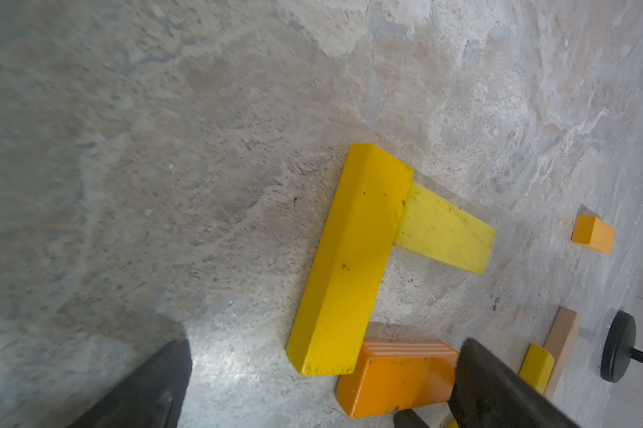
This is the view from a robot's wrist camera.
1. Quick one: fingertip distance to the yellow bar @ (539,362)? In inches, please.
10.7 in
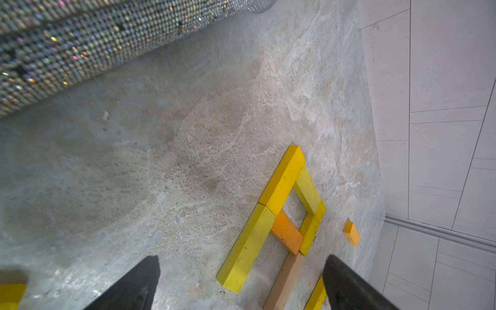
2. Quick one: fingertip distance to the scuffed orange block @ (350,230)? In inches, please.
16.5 in
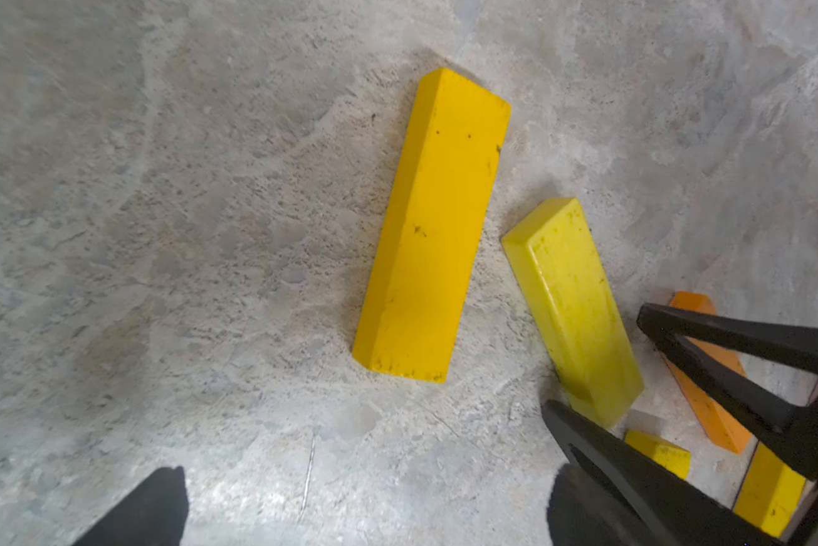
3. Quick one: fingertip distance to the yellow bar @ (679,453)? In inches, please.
6.8 in
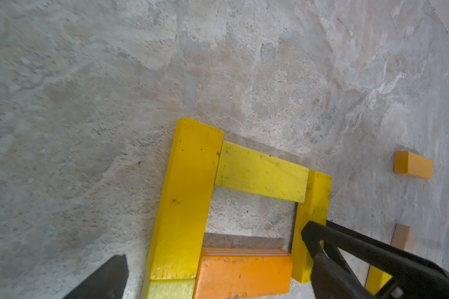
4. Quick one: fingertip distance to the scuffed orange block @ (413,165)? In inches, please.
12.5 in
